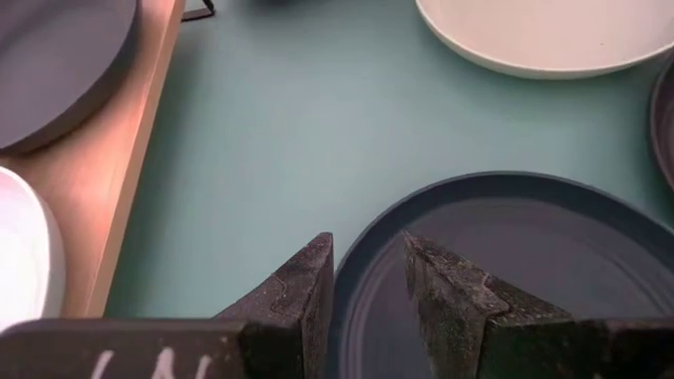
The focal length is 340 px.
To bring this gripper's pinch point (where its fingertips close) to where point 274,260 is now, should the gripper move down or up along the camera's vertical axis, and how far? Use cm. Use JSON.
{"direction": "down", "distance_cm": 2.6}

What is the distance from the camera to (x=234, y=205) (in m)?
0.246

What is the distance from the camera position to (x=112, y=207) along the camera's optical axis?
0.697ft

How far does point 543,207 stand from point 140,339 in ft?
0.685

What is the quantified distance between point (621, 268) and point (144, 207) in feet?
1.017

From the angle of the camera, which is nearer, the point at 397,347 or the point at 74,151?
the point at 397,347

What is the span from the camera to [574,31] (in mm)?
240

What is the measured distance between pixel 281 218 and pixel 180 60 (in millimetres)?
196

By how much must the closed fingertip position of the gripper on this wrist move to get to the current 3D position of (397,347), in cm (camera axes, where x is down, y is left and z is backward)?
(6.6, -2.1, -7.6)

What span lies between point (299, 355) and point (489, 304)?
1.40 inches

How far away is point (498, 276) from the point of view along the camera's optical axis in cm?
19.1

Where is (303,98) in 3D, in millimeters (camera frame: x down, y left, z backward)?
(-75, 29, -271)

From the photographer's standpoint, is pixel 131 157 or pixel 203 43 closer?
pixel 131 157

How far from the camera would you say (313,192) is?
0.780 ft

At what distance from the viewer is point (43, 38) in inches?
11.36

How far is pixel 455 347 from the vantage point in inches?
2.83

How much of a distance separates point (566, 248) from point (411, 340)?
3.95 inches

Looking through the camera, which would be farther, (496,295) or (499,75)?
(499,75)

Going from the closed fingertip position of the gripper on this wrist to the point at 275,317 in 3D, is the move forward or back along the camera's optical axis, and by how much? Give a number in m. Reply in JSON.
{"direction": "back", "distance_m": 0.053}

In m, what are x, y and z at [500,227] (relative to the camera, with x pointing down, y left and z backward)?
(0.021, -0.095, -0.201)

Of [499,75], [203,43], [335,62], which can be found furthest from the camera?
[203,43]

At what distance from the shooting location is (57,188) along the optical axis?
0.226 meters

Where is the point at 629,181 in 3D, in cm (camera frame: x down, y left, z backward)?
(-0.6, -17.1, -19.9)

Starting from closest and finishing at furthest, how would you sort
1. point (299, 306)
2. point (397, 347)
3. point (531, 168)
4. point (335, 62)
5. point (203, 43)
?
point (299, 306) → point (397, 347) → point (531, 168) → point (335, 62) → point (203, 43)

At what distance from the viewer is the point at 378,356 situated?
0.186m

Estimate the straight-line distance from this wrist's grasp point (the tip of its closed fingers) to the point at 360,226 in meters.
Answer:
0.112

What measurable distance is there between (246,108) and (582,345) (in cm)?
27.5
